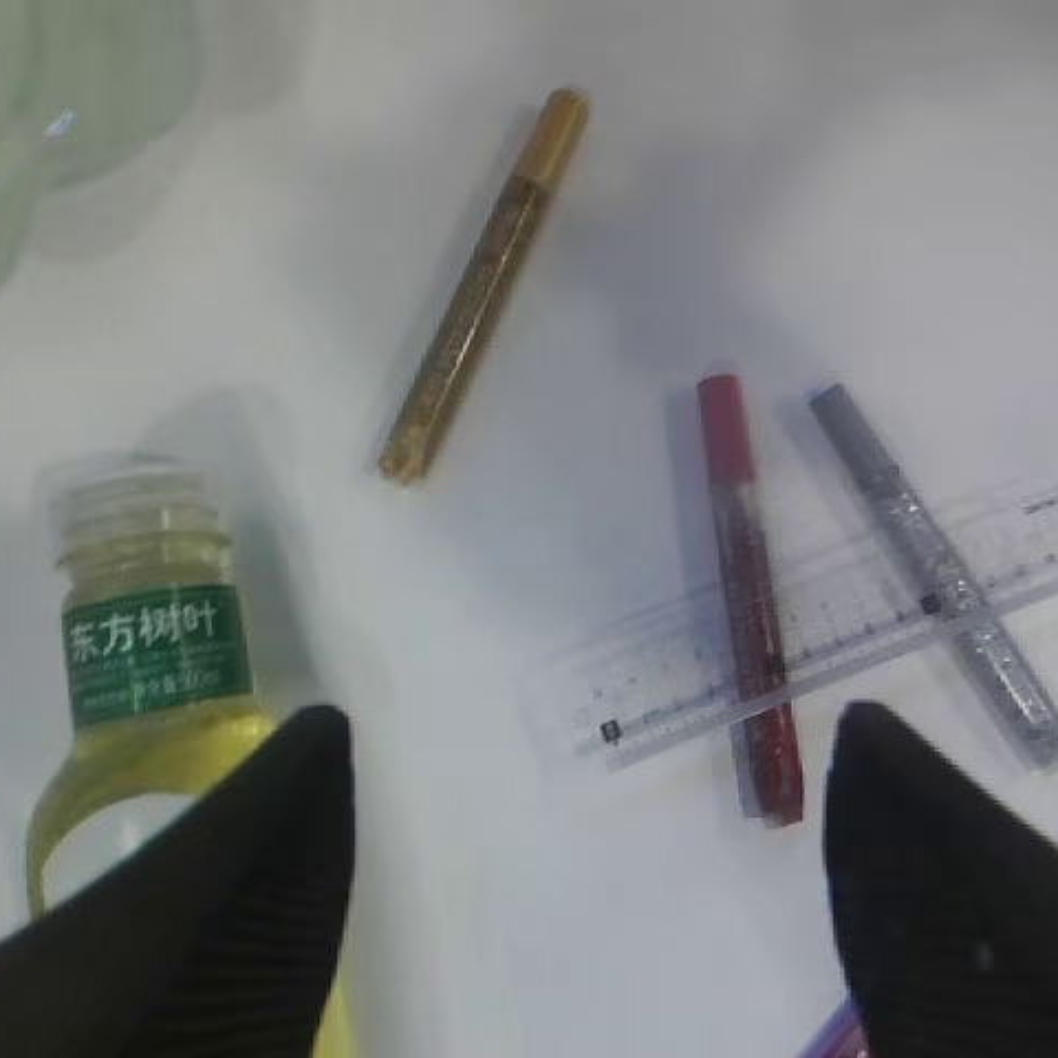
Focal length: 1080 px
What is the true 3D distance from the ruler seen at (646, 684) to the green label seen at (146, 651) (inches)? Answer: 5 inches.
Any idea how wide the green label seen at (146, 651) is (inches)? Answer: 1 inch.
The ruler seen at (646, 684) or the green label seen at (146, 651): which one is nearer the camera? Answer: The green label.
